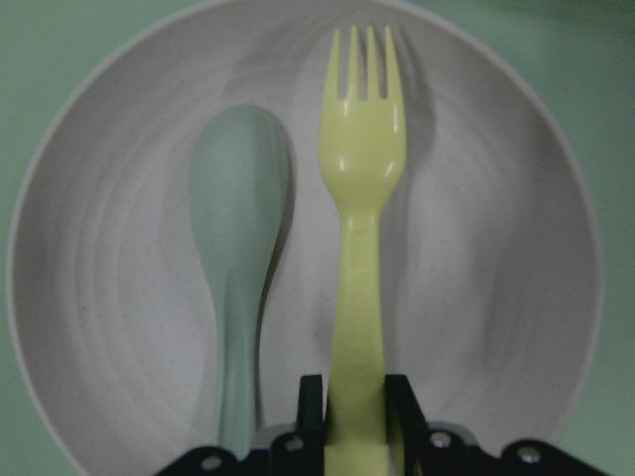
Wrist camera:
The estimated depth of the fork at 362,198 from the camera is 15.7 cm.
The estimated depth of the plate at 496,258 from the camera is 17.6 cm.
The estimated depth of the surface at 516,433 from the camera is 16.5 cm.
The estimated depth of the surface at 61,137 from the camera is 16.1 cm.
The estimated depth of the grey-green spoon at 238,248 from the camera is 17.3 cm.
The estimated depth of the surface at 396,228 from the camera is 18.0 cm.
